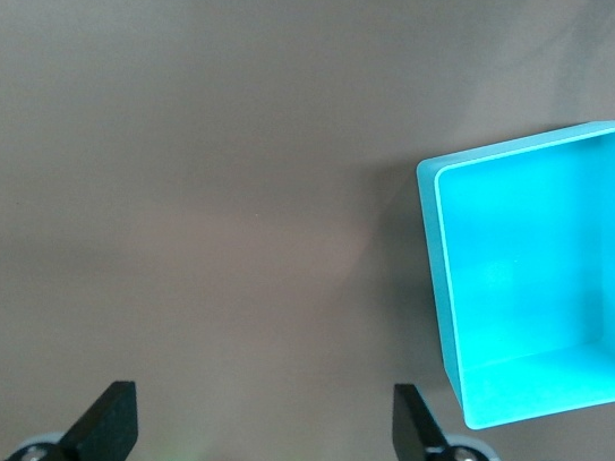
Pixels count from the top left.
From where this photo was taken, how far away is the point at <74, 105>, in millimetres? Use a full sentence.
Along the camera's viewing axis, the point at <74, 105> is 486 mm out.

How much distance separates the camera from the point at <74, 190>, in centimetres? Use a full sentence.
Relative to the camera, the point at <74, 190> sits at a depth of 51.4 cm.

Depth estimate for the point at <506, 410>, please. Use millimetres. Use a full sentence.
The point at <506, 410> lies at roughly 527 mm from the camera.

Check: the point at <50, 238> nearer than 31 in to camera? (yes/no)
yes

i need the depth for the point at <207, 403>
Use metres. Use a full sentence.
In camera coordinates, the point at <207, 403> has a depth of 0.612 m.

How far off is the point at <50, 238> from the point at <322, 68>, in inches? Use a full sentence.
The straight-line distance between the point at <322, 68> and the point at <50, 238> is 15.2 in.

